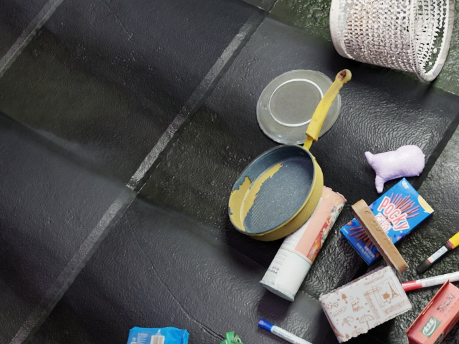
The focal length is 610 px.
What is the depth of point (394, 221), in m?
1.109
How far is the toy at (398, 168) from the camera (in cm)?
115.3
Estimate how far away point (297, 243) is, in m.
1.087
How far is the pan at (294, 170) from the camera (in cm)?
113.2
